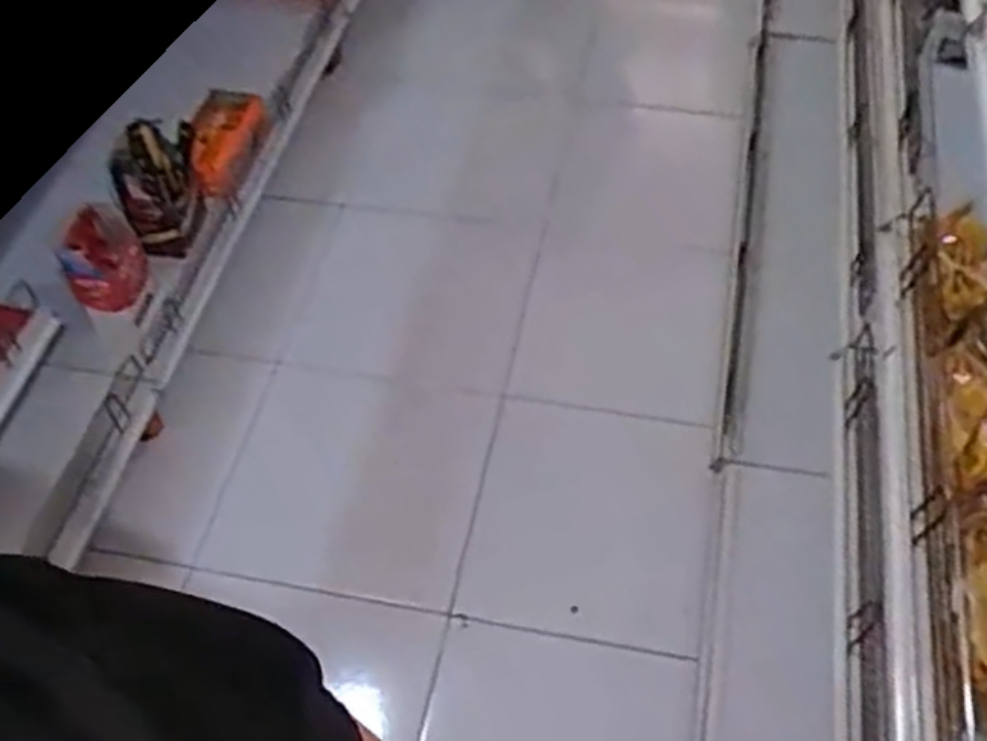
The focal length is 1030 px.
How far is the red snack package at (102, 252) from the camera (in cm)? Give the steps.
Opposite edges: (104, 204), (104, 313)
True span ~ 16.7 cm
Span in pixels = 313 - 204 = 109 px
Distance from the camera = focal length * true span / span in pixels = 1030 * 16.7 / 109 = 157.8 cm
